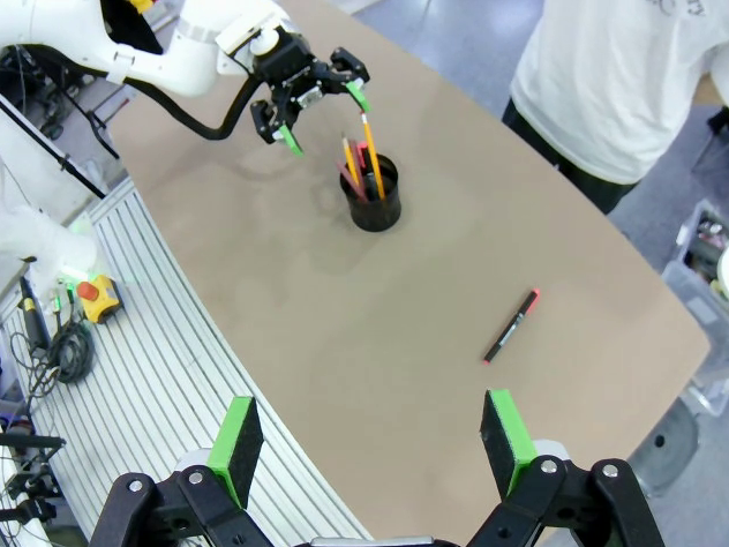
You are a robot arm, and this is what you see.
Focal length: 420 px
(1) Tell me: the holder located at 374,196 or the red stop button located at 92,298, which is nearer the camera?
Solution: holder
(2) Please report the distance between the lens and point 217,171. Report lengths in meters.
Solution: 0.737
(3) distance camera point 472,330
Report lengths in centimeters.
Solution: 58.7
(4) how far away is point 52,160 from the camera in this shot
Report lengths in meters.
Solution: 1.574
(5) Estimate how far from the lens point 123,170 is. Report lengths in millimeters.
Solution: 1963
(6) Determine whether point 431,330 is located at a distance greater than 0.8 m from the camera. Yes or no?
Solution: No
